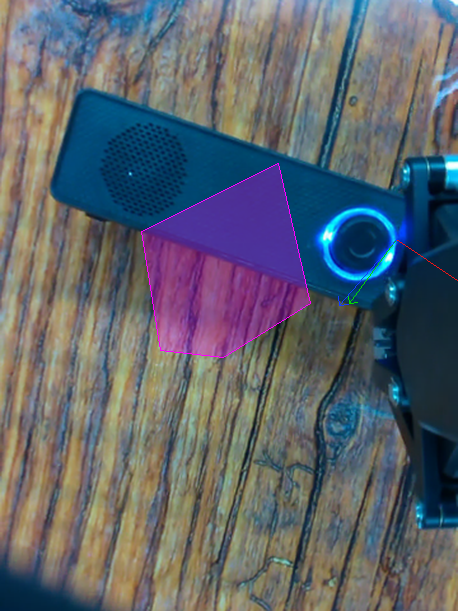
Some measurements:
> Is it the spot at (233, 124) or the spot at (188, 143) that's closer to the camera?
The spot at (188, 143)
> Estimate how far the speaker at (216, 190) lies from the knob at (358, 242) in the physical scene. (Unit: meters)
0.075 m
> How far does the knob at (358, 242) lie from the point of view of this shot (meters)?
0.287 m
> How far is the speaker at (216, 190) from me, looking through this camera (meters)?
0.294 m
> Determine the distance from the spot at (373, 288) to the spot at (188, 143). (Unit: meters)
0.118 m
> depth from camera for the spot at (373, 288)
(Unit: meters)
0.290 m
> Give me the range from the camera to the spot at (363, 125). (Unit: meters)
0.353 m
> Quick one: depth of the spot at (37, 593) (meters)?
0.342 m
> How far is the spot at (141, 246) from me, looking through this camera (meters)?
0.352 m
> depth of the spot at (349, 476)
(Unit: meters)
0.341 m
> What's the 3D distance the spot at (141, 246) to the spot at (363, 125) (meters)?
0.152 m
